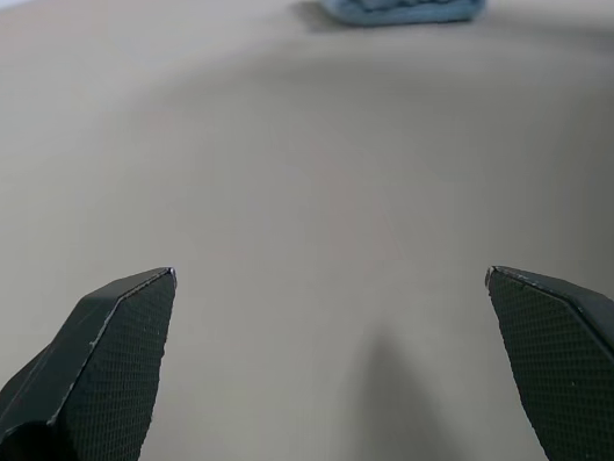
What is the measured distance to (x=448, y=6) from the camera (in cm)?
40.1

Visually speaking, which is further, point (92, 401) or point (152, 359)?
point (152, 359)

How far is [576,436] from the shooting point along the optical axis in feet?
0.232

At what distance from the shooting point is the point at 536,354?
0.273 ft

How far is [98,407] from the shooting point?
0.063 metres

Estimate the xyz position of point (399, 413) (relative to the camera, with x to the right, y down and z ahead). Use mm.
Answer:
(26, 51, 127)

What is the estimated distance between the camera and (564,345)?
0.074 meters

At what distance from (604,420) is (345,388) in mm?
78

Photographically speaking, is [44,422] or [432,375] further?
[432,375]

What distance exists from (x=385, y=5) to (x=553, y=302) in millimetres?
384

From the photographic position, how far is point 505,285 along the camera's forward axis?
0.312 ft

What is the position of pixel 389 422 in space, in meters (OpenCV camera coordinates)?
(0.023, 0.053, 0.125)

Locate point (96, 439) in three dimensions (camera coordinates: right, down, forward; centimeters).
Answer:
(-3.0, 2.9, 6.2)

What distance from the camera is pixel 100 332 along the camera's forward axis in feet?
0.213

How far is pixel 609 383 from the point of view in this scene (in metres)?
0.063

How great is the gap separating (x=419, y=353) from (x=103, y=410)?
0.100 m

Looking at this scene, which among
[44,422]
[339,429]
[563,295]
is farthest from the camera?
[339,429]

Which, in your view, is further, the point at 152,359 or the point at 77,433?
the point at 152,359

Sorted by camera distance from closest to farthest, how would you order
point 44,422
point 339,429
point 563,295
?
1. point 44,422
2. point 563,295
3. point 339,429

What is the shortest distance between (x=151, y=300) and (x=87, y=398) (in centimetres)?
2.7

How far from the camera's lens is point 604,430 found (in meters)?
0.064

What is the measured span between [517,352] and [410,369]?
0.051m
